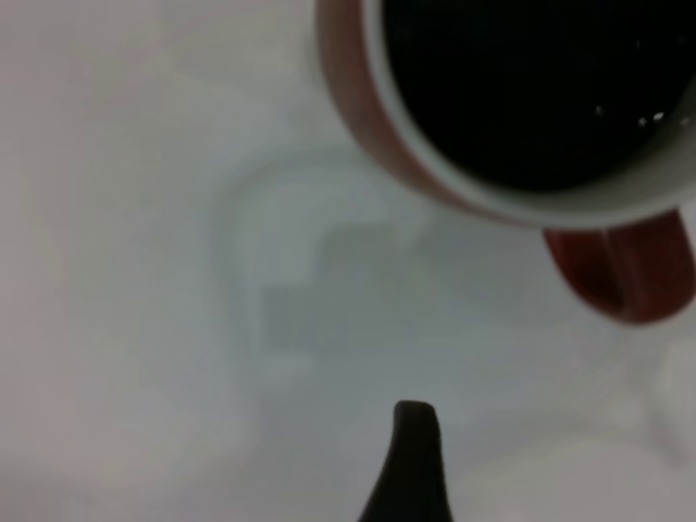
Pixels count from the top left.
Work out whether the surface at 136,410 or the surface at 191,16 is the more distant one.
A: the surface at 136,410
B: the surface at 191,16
A: the surface at 136,410
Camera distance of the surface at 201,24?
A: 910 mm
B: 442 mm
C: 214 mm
C: 214 mm
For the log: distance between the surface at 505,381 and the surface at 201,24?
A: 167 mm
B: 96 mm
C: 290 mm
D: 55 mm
A: 167 mm
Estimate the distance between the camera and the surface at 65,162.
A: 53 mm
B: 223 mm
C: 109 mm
B: 223 mm
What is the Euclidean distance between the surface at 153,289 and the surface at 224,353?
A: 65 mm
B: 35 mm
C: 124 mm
B: 35 mm
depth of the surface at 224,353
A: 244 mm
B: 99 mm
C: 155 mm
A: 244 mm
